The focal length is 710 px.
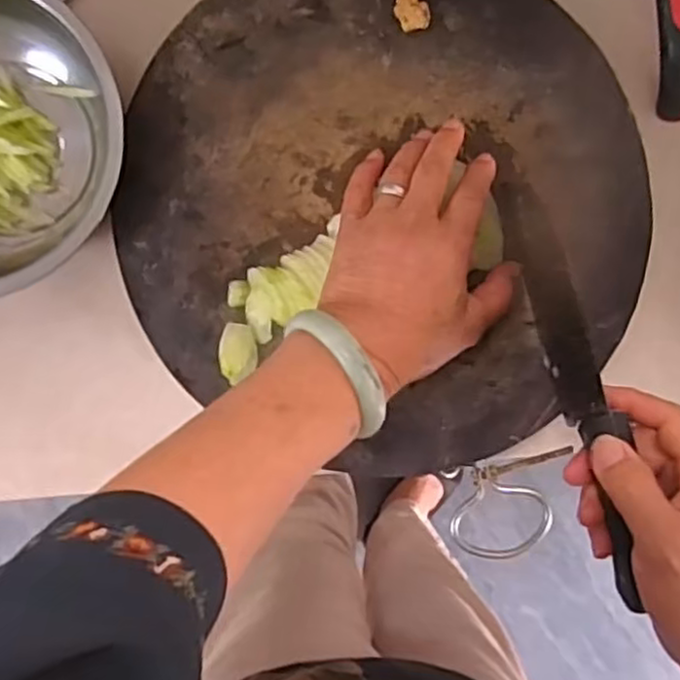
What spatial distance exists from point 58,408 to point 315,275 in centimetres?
21.5

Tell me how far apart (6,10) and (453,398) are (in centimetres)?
40.0

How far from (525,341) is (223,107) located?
24.3 centimetres

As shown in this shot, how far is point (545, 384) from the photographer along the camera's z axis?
44.5 cm

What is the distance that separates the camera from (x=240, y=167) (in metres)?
0.453

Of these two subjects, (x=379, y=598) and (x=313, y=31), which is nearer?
(x=313, y=31)

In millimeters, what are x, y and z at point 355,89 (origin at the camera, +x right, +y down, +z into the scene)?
(10, -159, 440)

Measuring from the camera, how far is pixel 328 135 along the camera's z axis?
44.5 cm

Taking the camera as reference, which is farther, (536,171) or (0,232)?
(0,232)

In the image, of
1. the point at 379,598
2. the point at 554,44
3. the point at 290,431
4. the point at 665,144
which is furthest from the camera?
the point at 379,598

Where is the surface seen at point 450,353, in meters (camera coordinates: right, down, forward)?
(0.064, 0.007, 0.403)

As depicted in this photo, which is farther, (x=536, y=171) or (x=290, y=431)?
(x=536, y=171)

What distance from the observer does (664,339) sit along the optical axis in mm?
490

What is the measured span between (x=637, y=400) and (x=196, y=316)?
272 millimetres

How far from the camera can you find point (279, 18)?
1.438 feet

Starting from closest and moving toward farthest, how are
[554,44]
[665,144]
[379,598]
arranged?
[554,44], [665,144], [379,598]

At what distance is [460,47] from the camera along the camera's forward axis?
0.430m

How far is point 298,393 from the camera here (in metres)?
0.355

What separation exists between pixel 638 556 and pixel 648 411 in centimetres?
7.3

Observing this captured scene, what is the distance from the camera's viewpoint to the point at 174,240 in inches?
18.13

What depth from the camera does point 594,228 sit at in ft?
1.422

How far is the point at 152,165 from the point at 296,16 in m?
0.131

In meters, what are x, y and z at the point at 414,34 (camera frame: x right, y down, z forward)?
(0.047, -0.192, 0.431)
